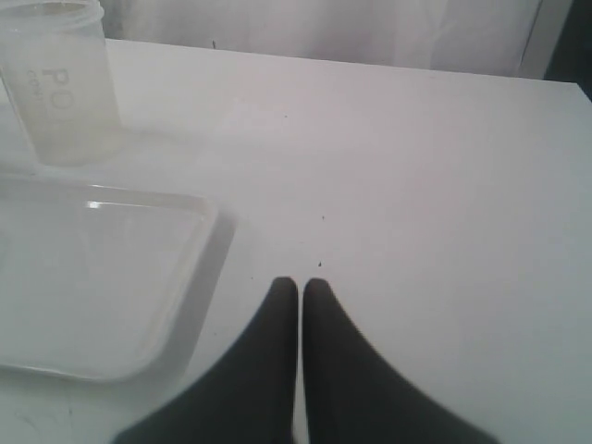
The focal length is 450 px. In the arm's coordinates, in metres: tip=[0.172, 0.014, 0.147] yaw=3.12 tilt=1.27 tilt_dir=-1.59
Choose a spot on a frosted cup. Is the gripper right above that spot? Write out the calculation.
Frosted cup: pixel (65, 83)
Going straight down, the gripper lands: below the image
Gap right in the image ≈ -0.203 m
Gap up in the image ≈ 0.317 m
Image right, in the arm's axes = (cos(yaw), sin(yaw)) = (cos(3.12), sin(3.12)) = (-1.000, 0.022)
Image up, in the arm's axes = (-sin(yaw), cos(yaw)) = (-0.022, -1.000)
Move = gap right · image right + gap up · image up = -0.203 · (-1.000, 0.022) + 0.317 · (-0.022, -1.000) = (0.196, -0.321) m
New position = tip + move = (0.172, 0.014) + (0.196, -0.321) = (0.368, -0.307) m
Distance to move = √(0.196² + (-0.321)²) = 0.376 m
Lined up (within 0.02 m)? 0.376 ≥ 0.02, so no
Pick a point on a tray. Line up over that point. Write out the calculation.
Tray: pixel (199, 223)
Going straight down, the gripper lands: below the image
Gap right in the image ≈ -0.079 m
Gap up in the image ≈ 0.221 m
Image right, in the arm's axes = (cos(yaw), sin(yaw)) = (cos(3.12), sin(3.12)) = (-1.000, 0.022)
Image up, in the arm's axes = (-sin(yaw), cos(yaw)) = (-0.022, -1.000)
Move = gap right · image right + gap up · image up = -0.079 · (-1.000, 0.022) + 0.221 · (-0.022, -1.000) = (0.074, -0.223) m
New position = tip + move = (0.172, 0.014) + (0.074, -0.223) = (0.246, -0.209) m
Distance to move = √(0.074² + (-0.223)²) = 0.235 m
Lined up to begin with (within 0.02 m)? 0.235 ≥ 0.02, so no
